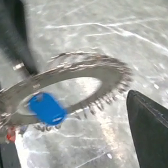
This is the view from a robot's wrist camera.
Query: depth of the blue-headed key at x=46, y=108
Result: Depth: 0.203 meters.
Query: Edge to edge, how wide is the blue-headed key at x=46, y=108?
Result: Somewhere near 0.021 meters.
